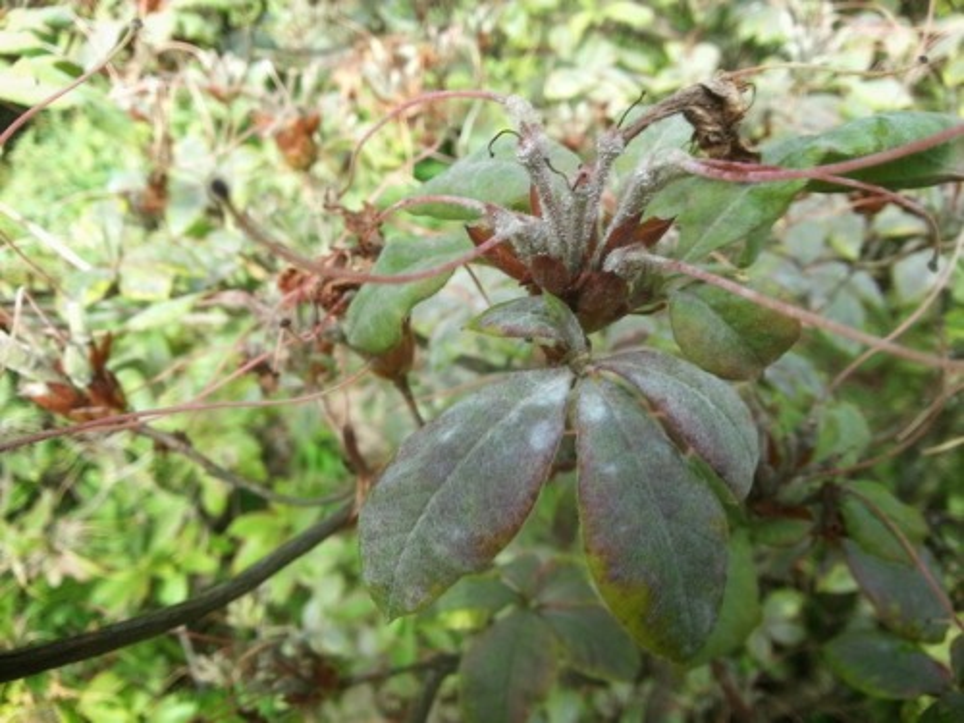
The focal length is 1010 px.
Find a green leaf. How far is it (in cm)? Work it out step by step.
Pixel: (646, 523)
Endpoints: (598, 378), (691, 654)
Apparent size = √((691 - 598)² + (654 - 378)²) = 291 px
Physical size ≈ 4.6 cm
Distance from the camera = focal length × physical size / apparent size = 1010 × 4.6 / 291 = 16.0 cm
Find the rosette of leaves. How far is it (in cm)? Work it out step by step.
Pixel: (621, 481)
Endpoints: (374, 488), (752, 473)
Apparent size = √((752 - 374)² + (488 - 473)²) = 378 px
Physical size ≈ 6.2 cm
Distance from the camera = focal length × physical size / apparent size = 1010 × 6.2 / 378 = 16.6 cm
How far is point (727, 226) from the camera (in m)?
0.183
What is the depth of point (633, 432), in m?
0.165
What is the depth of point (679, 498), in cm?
16.2
